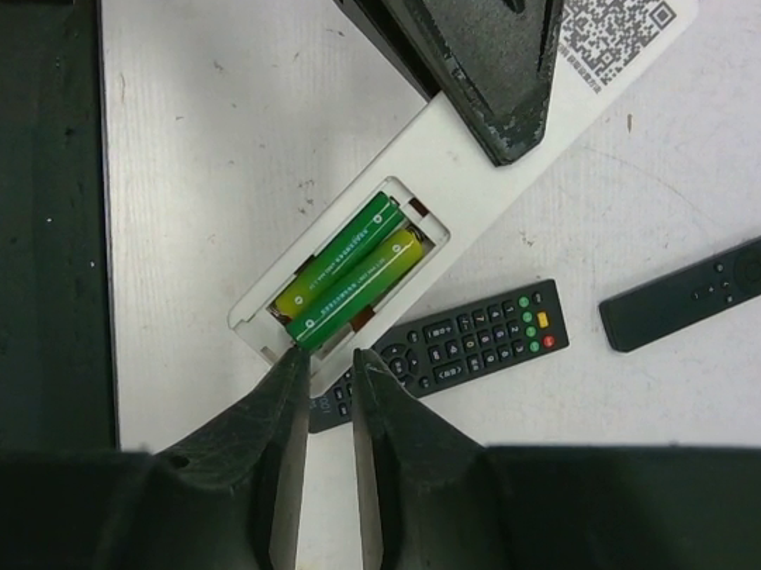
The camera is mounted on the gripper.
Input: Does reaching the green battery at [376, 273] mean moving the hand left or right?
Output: Right
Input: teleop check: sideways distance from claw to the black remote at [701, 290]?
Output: Right by 0.25 m
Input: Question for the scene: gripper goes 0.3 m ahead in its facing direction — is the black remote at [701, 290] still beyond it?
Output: No
